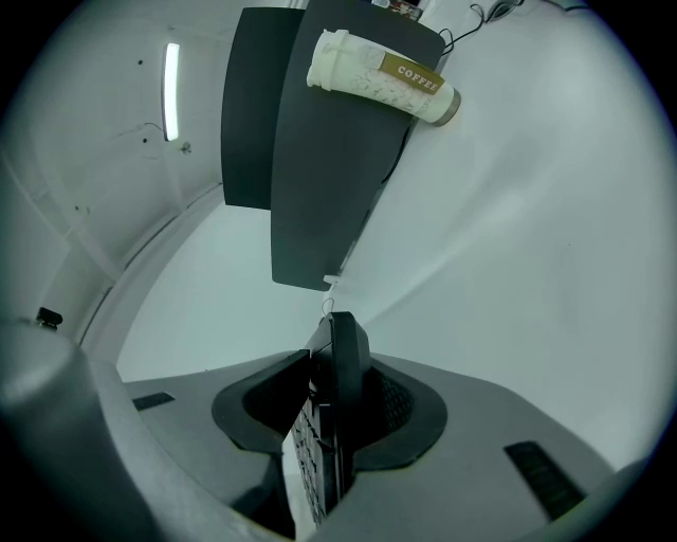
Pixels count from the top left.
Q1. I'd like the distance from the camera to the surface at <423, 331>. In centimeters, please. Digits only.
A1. 15.9

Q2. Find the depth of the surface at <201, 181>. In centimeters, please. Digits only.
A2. 246.7

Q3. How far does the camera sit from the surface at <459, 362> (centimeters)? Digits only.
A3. 10.6

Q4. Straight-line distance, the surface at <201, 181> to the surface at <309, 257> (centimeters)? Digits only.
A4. 377.9

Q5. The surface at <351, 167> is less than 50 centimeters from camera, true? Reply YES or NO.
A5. YES

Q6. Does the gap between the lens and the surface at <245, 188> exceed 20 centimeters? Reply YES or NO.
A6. YES

